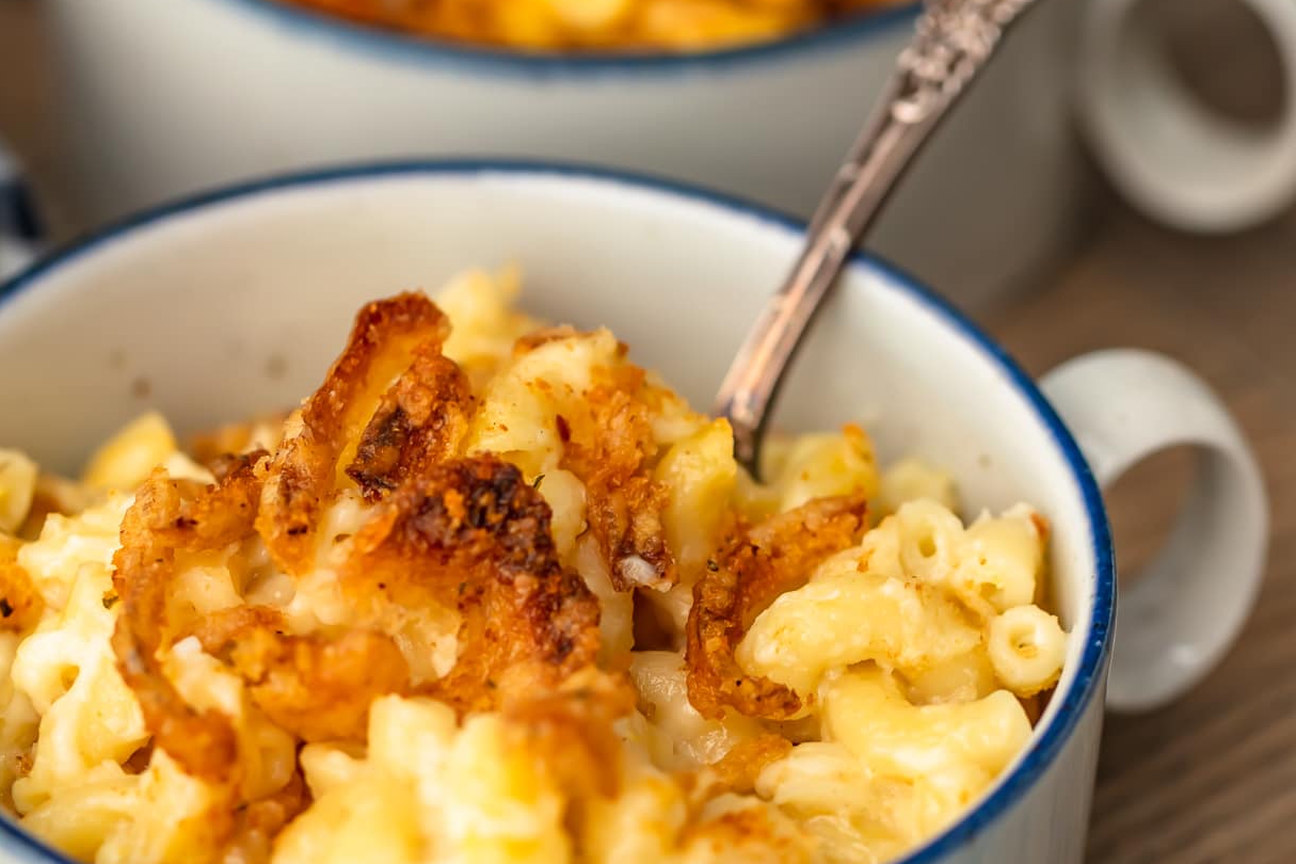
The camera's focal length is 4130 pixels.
How far does the ceramic mug handle loop at x=1203, y=533 lie from the point of view of this shot?
(1) 41.3 cm
(2) 24.7 cm
Answer: 1
Compared with the blue rim of bowl at x=425, y=44, is the point at x=781, y=719 farther from the camera?
(1) Yes
(2) No
Answer: 2
For this image, determine the depth of the point at x=719, y=596.
(1) 59.6 cm
(2) 37.4 cm
Answer: 2
What's the z-distance of the point at x=69, y=333 from the camera?
(1) 25.9 cm
(2) 40.3 cm
Answer: 2
How much distance lies between the point at x=69, y=333 and the ceramic mug handle loop at x=1203, y=533, point to point?
(1) 35.5 cm
(2) 11.4 cm
(3) 20.2 cm
(4) 62.5 cm
Answer: 2
Guess how far the point at x=598, y=449 is from the lens.
(1) 37.6 cm
(2) 78.7 cm
Answer: 1
